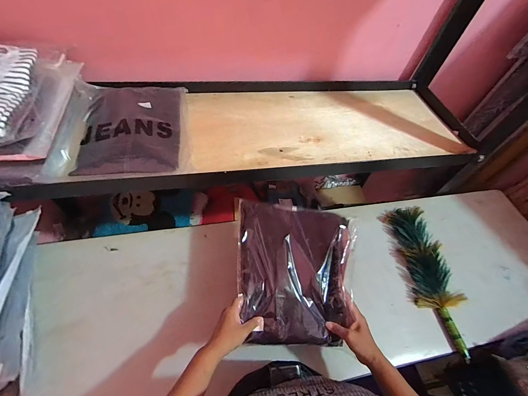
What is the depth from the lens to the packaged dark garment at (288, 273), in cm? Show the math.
Opposite edges: (296, 207), (296, 344)
Physical size parallel to the image plane: about 30.8 cm
Size in pixels = 344 - 207 = 137 px
Focal length: about 260 px
Depth = focal length * physical size / size in pixels = 260 * 30.8 / 137 = 58.5 cm
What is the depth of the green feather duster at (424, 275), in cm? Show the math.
Opposite edges: (394, 208), (469, 362)
Physical size parallel to the image plane: about 47.2 cm
Size in pixels = sqrt((469 - 394)^2 + (362 - 208)^2) = 171 px
Depth = focal length * physical size / size in pixels = 260 * 47.2 / 171 = 71.8 cm
